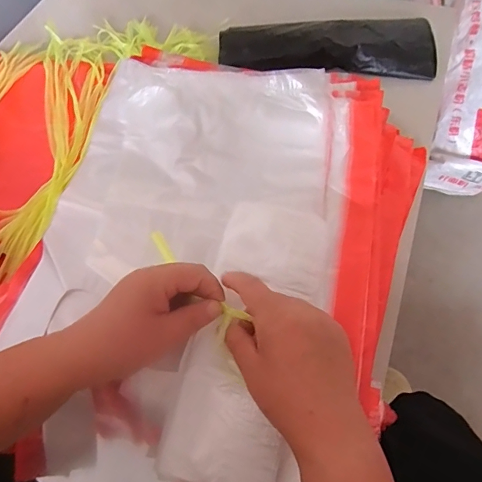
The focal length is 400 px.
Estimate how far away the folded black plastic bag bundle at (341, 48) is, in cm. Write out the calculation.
Edge pixels: (219, 48), (436, 48)
Physical size ≈ 36.0 cm
Apparent size = 436 - 219 = 217 px
Distance from the camera = focal length · physical size / apparent size = 400 · 36.0 / 217 = 66.4 cm
